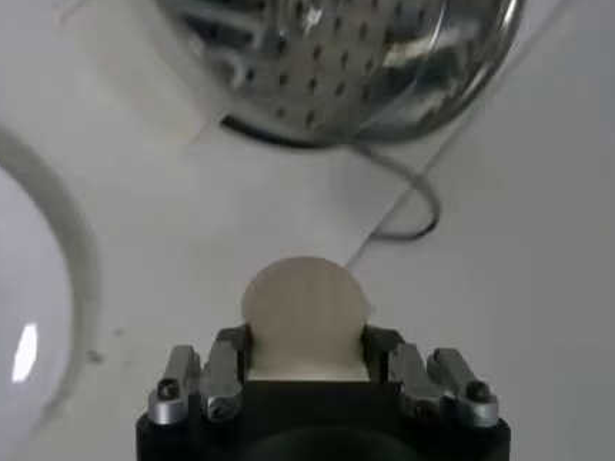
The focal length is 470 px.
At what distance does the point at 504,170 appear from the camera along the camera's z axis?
24.00 inches

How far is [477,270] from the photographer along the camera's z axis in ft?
1.68

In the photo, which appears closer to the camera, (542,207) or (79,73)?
(79,73)

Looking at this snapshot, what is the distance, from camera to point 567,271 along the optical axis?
46.2 centimetres

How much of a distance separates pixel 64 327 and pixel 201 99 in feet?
0.82

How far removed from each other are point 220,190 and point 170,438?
366 millimetres

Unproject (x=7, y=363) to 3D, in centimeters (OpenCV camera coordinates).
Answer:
(-26.4, 11.7, 39.6)

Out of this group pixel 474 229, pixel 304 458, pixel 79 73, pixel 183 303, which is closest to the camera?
pixel 304 458

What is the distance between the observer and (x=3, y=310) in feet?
1.26

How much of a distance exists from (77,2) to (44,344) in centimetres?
30.0

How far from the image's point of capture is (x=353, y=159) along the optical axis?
1.865ft

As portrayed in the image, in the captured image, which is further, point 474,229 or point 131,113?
point 474,229

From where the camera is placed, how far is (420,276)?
0.54 meters

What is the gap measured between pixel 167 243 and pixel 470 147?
43.6 cm

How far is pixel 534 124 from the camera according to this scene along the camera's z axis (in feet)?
2.13

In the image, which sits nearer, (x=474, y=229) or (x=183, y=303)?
(x=183, y=303)

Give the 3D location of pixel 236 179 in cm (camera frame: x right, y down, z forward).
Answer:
(-7.5, -5.4, 48.8)

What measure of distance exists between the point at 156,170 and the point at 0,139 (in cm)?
13.0

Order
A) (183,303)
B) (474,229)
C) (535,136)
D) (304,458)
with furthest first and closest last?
1. (535,136)
2. (474,229)
3. (183,303)
4. (304,458)

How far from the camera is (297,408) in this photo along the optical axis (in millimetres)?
149

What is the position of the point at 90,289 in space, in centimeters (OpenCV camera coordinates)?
(-20.4, 5.5, 42.8)

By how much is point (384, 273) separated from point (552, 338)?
187mm

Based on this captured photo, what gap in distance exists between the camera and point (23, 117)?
1.219 ft
